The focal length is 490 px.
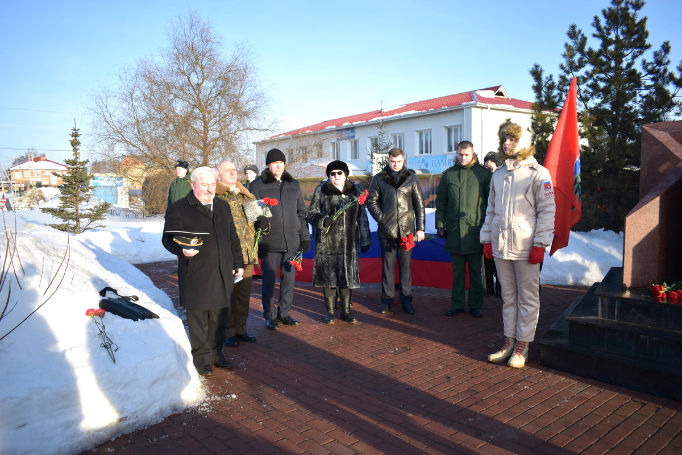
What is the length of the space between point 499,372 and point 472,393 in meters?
0.58

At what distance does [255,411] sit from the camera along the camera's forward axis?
143 inches

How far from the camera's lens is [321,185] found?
6168 mm

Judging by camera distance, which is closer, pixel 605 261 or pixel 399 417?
pixel 399 417

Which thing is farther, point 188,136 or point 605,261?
point 188,136

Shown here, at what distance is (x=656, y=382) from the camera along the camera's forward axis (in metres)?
3.80

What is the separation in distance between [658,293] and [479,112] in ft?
84.7

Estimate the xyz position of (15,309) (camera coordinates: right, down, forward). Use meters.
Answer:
(-2.34, 0.59, 3.54)

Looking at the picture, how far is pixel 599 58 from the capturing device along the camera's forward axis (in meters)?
10.6

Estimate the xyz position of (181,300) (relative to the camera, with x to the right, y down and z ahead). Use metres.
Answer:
(-1.37, 0.63, 4.22)

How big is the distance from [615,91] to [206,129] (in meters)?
15.8

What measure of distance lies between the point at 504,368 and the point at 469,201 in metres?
2.26

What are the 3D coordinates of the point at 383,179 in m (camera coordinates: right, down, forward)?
(0.56, -0.62, 6.38)

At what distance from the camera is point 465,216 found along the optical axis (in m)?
6.04

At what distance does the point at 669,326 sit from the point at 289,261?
12.4 feet

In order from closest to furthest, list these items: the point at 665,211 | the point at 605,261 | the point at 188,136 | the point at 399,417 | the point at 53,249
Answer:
the point at 399,417 < the point at 665,211 < the point at 53,249 < the point at 605,261 < the point at 188,136

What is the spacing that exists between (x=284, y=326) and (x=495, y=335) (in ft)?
8.04

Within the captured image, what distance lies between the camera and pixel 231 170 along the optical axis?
4977mm

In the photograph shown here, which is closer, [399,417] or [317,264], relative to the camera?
[399,417]

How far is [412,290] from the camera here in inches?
314

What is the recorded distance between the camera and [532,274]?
4.43 m

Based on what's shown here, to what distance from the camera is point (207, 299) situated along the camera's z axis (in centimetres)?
417

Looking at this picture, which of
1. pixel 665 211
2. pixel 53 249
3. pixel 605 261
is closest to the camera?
pixel 665 211
